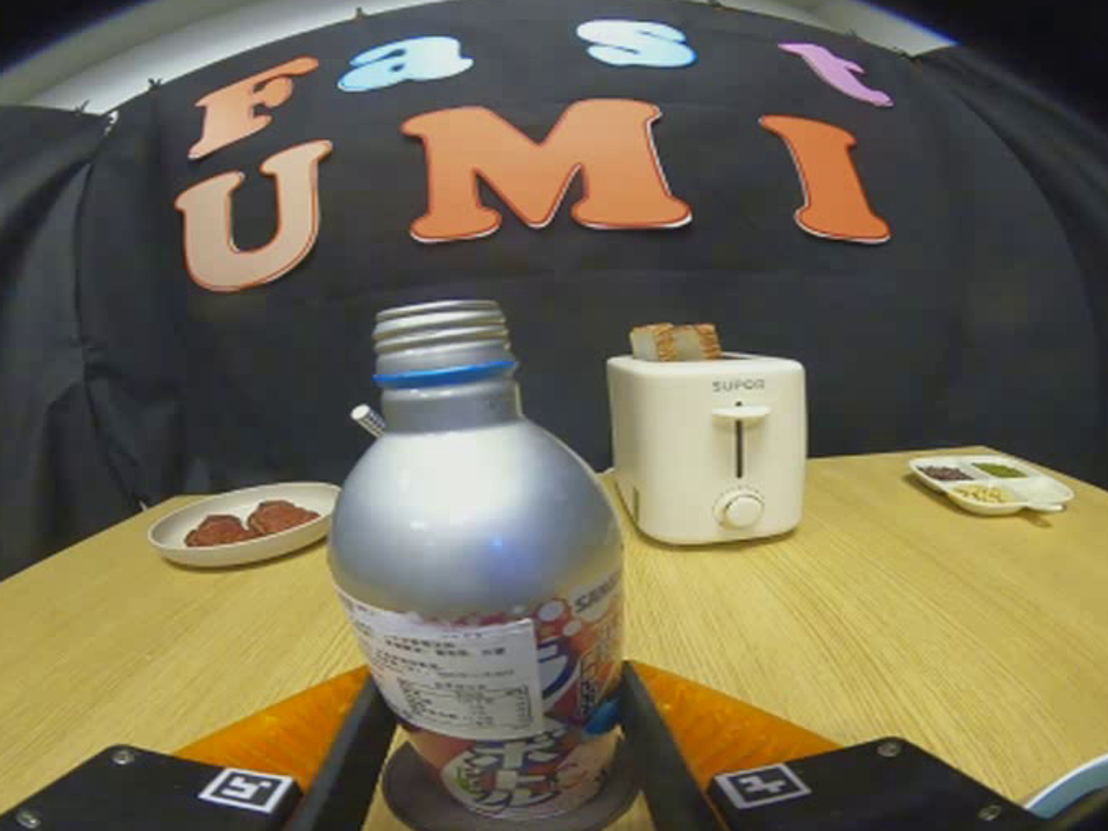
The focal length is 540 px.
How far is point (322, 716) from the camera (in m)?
0.115
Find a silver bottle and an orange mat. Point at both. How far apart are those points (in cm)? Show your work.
Silver bottle: at (476, 549), depth ≈ 9.9 cm
Orange mat: at (747, 728), depth ≈ 9.9 cm
Offset in the image plane ≈ 7.8 cm
Depth offset = 9.9 - 9.9 = 0.0 cm
Total distance = sqrt(offset in the image plane^2 + depth offset^2) = sqrt(7.8^2 + 0.0^2) = 7.8 cm
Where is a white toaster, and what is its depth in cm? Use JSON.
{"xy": [709, 442], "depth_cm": 33.5}
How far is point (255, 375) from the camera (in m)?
0.816
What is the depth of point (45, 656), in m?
0.275
